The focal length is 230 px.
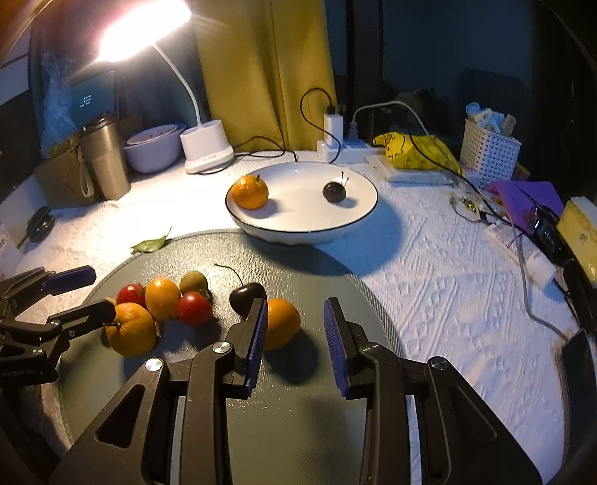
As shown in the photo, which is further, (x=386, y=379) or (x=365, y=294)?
(x=365, y=294)

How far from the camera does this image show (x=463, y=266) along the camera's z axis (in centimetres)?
19.5

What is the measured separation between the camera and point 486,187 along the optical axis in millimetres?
277

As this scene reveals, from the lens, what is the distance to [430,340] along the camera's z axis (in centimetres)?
14.5

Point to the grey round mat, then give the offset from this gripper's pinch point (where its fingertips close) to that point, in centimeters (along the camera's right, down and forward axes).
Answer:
[298, 428], offset (0.1, 7.6, -2.2)

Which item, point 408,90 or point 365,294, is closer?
point 365,294

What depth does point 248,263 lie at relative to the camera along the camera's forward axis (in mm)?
216

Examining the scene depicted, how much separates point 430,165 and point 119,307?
435 millimetres

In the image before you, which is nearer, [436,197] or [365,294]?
[365,294]

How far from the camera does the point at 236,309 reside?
0.16m

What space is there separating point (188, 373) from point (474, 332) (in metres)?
0.21

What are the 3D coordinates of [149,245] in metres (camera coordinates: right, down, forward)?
(-0.178, 0.002, 0.240)

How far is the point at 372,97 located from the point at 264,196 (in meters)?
0.35

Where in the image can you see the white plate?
(298, 231)

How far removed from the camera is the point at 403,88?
1.343 feet

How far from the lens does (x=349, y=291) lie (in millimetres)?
186

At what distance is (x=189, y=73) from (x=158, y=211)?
29.5 centimetres

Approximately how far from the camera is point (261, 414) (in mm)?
114

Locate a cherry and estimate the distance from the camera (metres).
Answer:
(334, 191), 0.269 metres

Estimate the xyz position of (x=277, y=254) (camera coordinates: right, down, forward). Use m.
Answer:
(-0.018, 0.010, 0.224)
